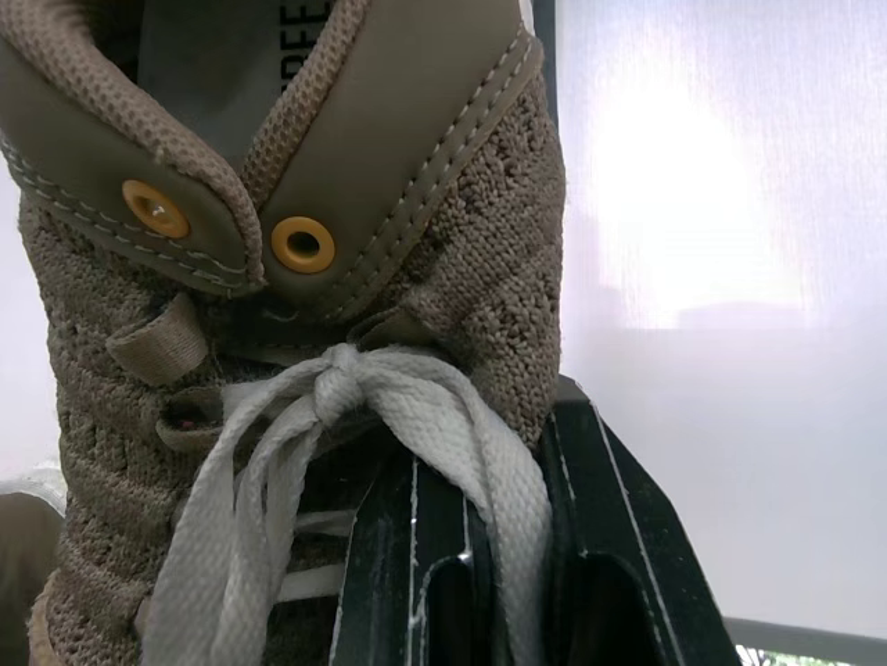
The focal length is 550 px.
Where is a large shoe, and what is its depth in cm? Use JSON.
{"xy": [229, 274], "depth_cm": 7.1}
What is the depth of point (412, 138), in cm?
6.9
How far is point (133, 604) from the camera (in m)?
0.086
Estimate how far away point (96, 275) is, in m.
0.077
